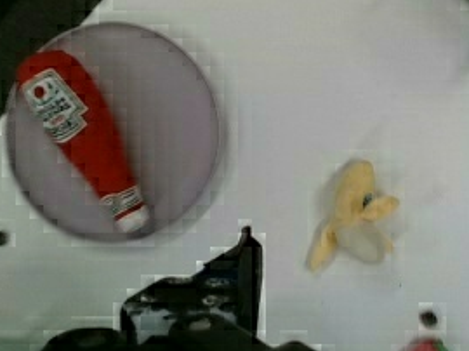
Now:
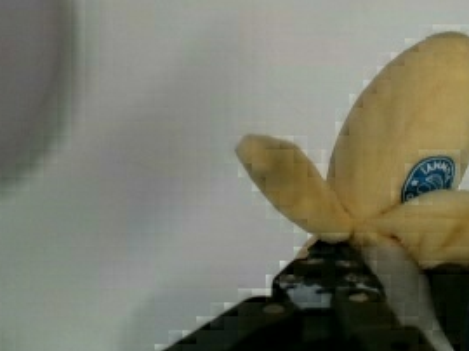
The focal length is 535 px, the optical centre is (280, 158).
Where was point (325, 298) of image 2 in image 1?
on the gripper
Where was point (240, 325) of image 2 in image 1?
on the gripper
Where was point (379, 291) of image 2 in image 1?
on the gripper
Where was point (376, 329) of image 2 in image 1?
on the gripper
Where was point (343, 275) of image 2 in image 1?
on the gripper
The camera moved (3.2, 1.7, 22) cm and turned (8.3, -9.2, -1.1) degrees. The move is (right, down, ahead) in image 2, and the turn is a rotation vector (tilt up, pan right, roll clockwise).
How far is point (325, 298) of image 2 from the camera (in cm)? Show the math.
Same point in image 1: it moves with the camera, so can't triangulate
Estimated depth ≈ 11.4 cm
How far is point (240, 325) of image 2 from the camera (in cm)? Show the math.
Same point in image 1: it moves with the camera, so can't triangulate
Estimated depth ≈ 10.1 cm
